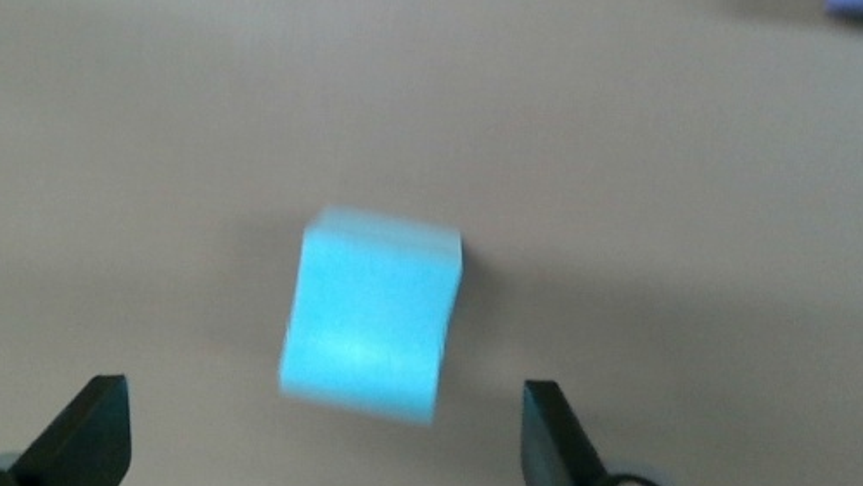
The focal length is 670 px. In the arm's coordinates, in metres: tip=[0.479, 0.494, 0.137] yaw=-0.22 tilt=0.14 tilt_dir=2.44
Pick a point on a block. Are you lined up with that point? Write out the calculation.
Block: pixel (377, 286)
Where the gripper would land: (375, 299)
Gap right in the picture ~ 0.001 m
Gap up in the picture ~ 0.004 m
Picture right, in the arm's axes = (cos(yaw), sin(yaw)) = (cos(-0.22), sin(-0.22)) = (0.976, -0.218)
Picture up, in the arm's axes = (-sin(yaw), cos(yaw)) = (0.218, 0.976)
Move = gap right * picture right + gap up * picture up = 0.001 * (0.976, -0.218) + 0.004 * (0.218, 0.976) = (0.002, 0.004) m
New position = tip + move = (0.479, 0.494) + (0.002, 0.004) = (0.481, 0.498) m
Distance to move = sqrt(0.002**2 + 0.004**2) = 0.004 m
Lined up (within 0.02 m)? 0.004 < 0.02, so yes
